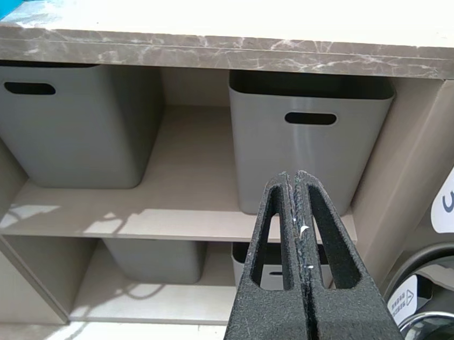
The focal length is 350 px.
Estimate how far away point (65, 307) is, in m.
0.96
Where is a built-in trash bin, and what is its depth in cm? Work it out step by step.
Location: (306, 116)
Edges: (234, 141), (374, 142)
Apparent size = √((374 − 234)² + (142 − 141)²) = 140 px
Physical size ≈ 23.0 cm
Depth = focal length × physical size / apparent size = 350 × 23.0 / 140 = 57.5 cm
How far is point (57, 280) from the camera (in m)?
0.92
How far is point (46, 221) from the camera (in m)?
0.71
